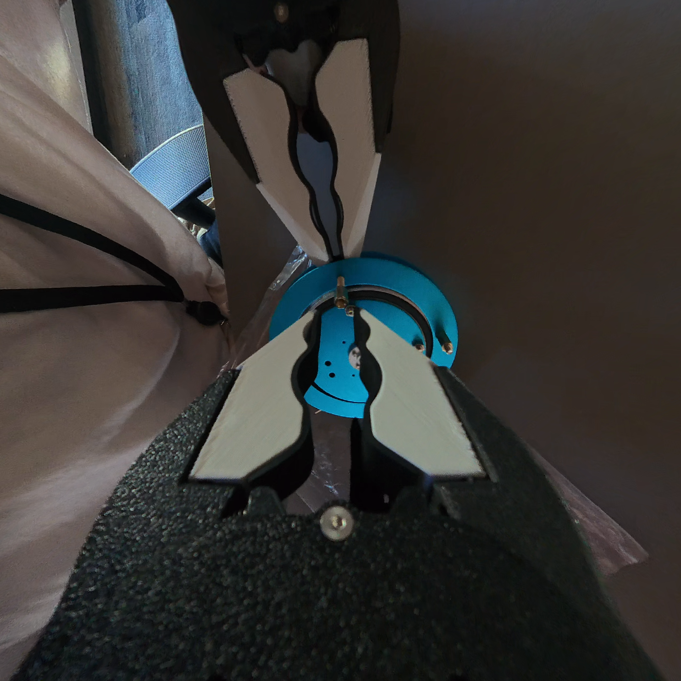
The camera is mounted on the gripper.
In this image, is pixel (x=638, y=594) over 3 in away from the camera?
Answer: yes
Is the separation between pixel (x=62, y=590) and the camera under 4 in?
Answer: no
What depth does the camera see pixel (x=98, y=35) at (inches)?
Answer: approximately 52.7 in
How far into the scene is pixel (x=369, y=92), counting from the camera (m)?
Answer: approximately 0.124 m
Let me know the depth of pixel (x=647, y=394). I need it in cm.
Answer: approximately 16.7 cm
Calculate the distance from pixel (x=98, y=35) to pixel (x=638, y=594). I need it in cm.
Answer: approximately 236.9 cm
